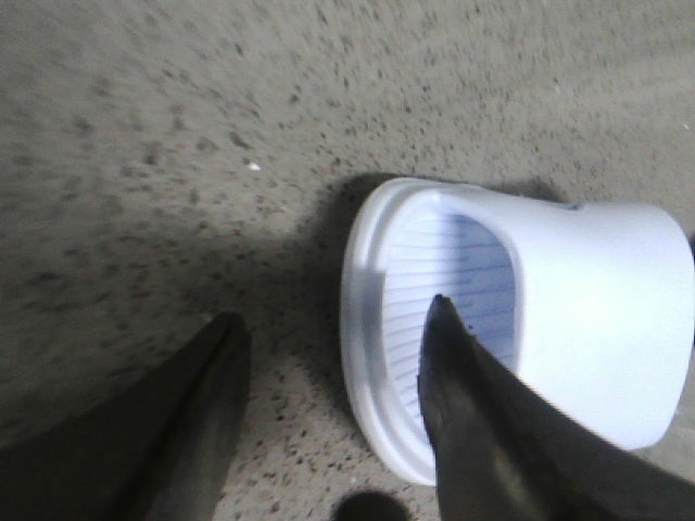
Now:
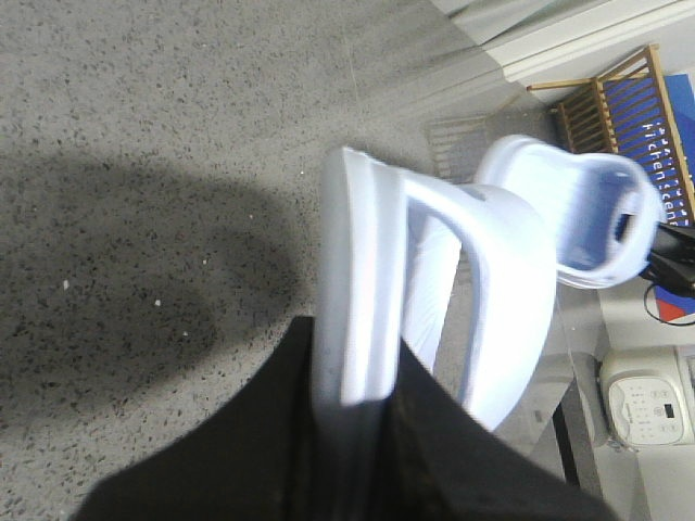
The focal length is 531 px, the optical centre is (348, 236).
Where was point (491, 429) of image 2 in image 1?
out of view
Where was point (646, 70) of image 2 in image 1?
out of view
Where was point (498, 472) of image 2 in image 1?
on the gripper
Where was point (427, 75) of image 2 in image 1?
out of view
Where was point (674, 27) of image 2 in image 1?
out of view
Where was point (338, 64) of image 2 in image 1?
out of view
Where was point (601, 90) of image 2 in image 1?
out of view
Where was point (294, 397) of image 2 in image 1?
on the gripper
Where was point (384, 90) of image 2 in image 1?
out of view
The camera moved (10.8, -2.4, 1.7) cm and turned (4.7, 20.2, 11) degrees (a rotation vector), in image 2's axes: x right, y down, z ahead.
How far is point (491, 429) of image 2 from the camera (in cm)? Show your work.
In image 1: out of view, so can't triangulate
Depth ~ 17.2 cm
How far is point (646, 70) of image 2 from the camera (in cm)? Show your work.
In image 1: out of view, so can't triangulate
Depth ~ 143.7 cm
